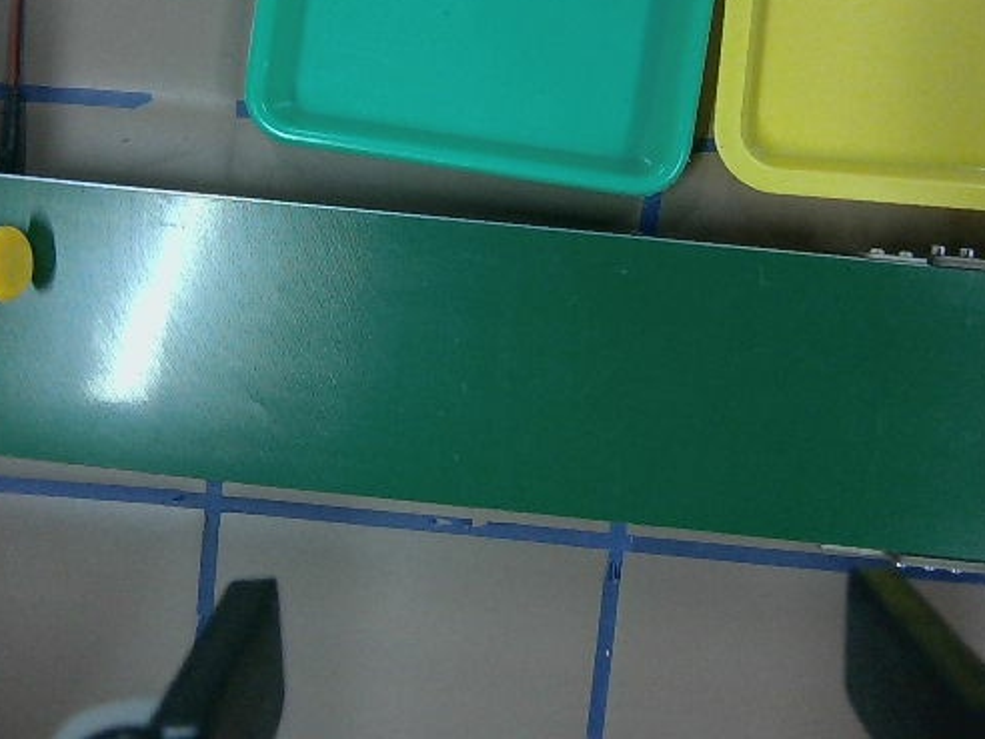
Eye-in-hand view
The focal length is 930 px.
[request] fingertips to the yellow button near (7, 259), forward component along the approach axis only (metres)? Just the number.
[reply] 0.320
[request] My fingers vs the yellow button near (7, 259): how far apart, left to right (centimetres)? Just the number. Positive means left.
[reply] 26.0
